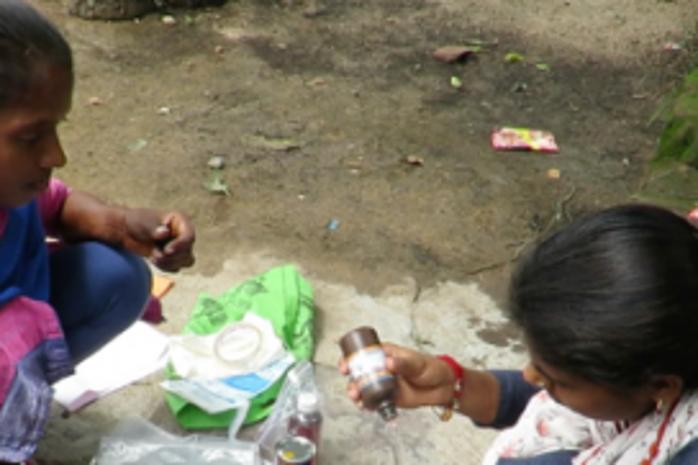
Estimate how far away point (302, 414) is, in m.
2.779
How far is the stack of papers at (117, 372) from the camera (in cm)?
313.9
